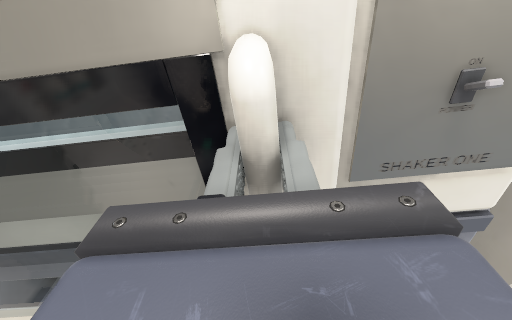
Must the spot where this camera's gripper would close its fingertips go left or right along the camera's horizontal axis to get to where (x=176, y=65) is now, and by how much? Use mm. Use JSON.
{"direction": "left", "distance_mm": 51}

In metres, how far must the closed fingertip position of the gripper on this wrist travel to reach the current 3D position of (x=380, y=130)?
0.12

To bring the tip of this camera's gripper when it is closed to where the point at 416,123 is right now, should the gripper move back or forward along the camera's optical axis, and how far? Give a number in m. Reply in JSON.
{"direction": "forward", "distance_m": 0.042}

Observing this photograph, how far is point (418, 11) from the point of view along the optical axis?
0.16 m

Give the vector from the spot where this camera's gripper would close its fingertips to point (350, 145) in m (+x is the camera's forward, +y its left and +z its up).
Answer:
(0.059, -0.089, -0.003)

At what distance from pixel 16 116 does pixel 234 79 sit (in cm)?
15.9

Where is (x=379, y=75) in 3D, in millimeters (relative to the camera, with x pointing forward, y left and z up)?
(180, -99, 67)

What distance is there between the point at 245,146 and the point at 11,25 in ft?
0.47

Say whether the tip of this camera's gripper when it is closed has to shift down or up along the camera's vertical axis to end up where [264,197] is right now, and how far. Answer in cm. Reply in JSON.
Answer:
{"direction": "down", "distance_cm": 3.0}

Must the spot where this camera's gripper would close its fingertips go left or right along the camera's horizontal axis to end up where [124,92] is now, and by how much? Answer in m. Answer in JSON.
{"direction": "left", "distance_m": 0.086}

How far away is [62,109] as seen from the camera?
148mm

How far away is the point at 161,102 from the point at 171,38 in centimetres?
3.9

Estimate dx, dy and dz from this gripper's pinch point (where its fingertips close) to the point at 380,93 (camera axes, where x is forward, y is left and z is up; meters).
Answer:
(0.026, -0.100, 0.038)

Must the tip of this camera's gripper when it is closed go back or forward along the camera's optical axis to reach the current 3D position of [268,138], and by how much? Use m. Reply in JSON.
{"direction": "back", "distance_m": 0.050}

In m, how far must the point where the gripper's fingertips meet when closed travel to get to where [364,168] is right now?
0.13

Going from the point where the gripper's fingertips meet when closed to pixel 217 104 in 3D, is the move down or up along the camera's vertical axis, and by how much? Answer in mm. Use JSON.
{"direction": "up", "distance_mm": 19}

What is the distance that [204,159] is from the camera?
0.563 ft

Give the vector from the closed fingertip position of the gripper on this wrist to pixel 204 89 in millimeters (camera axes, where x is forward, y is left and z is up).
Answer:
(-22, 36, 27)

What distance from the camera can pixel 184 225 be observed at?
0.233ft

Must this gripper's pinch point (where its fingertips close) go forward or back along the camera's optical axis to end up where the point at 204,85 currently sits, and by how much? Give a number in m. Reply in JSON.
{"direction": "back", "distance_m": 0.023}
